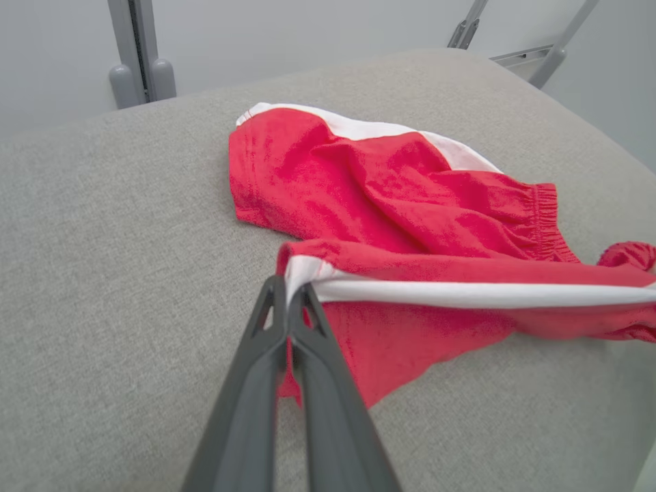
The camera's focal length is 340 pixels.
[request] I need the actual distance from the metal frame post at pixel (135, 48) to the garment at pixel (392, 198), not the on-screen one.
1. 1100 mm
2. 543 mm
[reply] 2
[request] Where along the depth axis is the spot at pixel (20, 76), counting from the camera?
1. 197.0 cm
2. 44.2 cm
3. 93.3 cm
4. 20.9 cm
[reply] 2
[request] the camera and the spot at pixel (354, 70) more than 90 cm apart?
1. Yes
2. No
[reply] 2
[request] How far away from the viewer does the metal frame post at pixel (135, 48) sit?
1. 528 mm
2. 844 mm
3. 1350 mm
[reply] 1
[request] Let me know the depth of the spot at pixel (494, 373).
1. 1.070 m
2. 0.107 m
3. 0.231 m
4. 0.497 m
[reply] 3
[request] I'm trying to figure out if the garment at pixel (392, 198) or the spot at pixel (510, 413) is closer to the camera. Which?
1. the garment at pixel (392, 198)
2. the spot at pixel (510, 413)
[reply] 2
